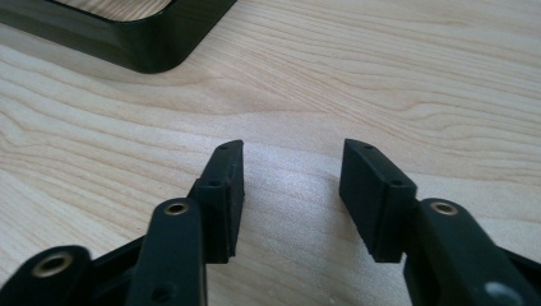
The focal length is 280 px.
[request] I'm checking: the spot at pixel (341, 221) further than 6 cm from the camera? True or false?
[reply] True.
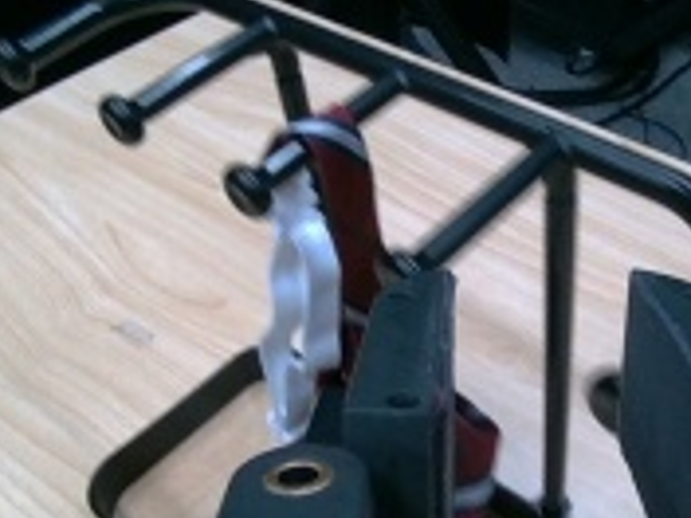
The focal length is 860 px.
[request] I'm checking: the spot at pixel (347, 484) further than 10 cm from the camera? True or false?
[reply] False.
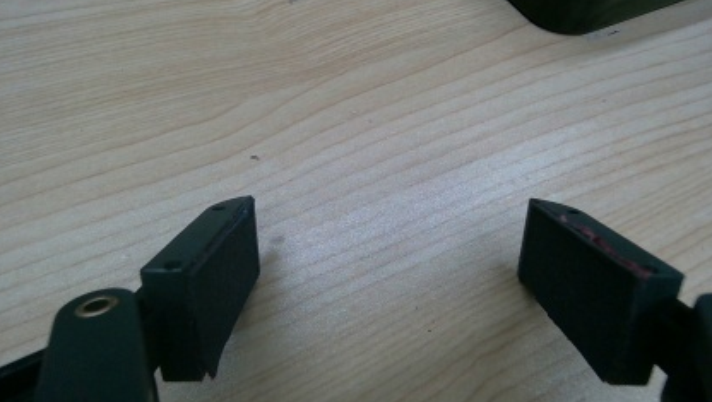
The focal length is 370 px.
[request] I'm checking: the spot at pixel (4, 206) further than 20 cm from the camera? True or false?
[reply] False.
